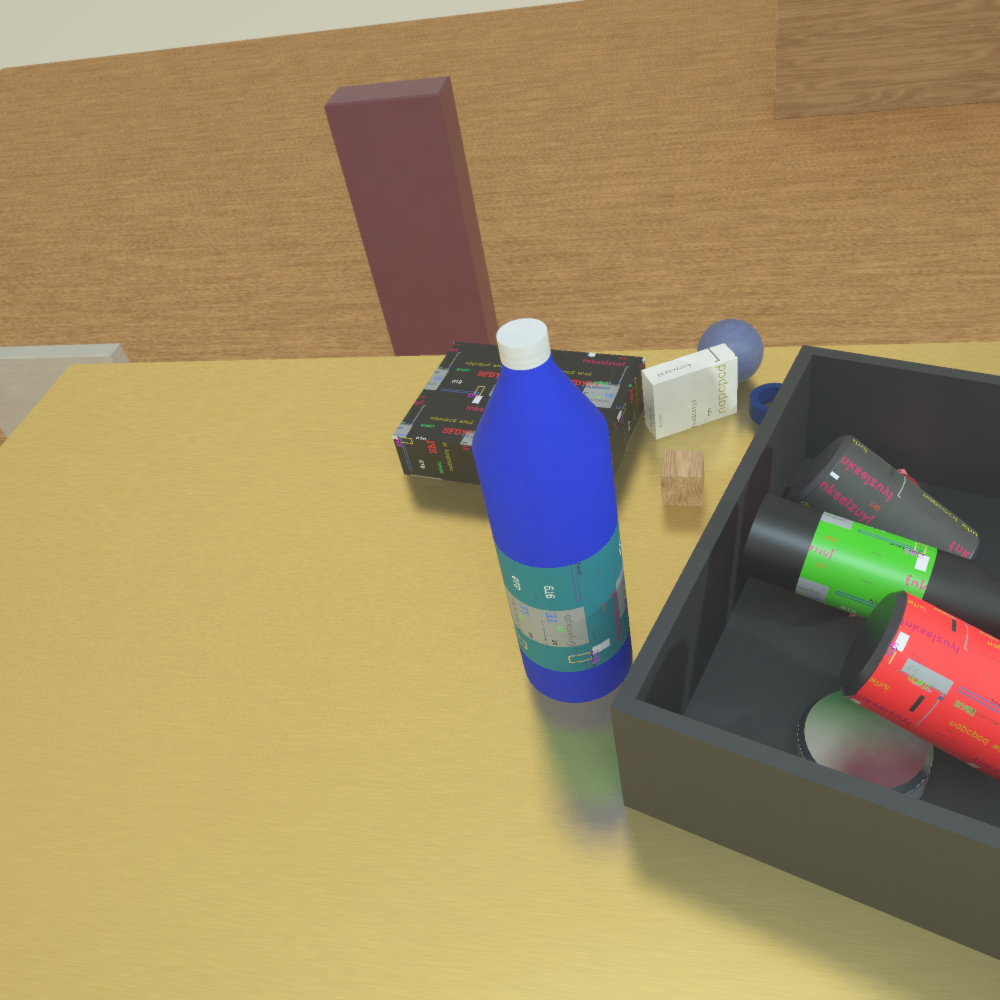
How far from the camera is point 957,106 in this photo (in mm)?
3251

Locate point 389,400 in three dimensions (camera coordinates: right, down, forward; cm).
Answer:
(-12.4, -11.2, 106.0)

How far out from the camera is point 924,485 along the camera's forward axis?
832 millimetres

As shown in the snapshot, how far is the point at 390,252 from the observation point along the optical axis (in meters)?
2.29

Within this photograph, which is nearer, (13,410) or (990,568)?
(990,568)

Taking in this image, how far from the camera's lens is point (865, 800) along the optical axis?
512 mm

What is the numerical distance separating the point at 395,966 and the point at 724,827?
230 millimetres

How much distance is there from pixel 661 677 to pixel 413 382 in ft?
1.83

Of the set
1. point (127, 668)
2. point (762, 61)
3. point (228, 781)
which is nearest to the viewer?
point (228, 781)

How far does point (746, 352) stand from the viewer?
0.94 metres

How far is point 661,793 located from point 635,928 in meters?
0.08

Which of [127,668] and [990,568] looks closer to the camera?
[990,568]

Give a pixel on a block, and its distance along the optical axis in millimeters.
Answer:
(682, 477), 842 millimeters

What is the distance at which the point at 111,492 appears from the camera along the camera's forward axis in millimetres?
1020

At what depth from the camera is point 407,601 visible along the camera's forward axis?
2.740 feet

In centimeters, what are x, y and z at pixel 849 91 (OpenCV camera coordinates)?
(121.7, -142.3, 329.1)

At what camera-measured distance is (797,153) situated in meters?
3.19

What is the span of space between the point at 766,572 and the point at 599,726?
0.17m

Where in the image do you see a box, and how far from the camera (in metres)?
[690, 390], 0.910 metres
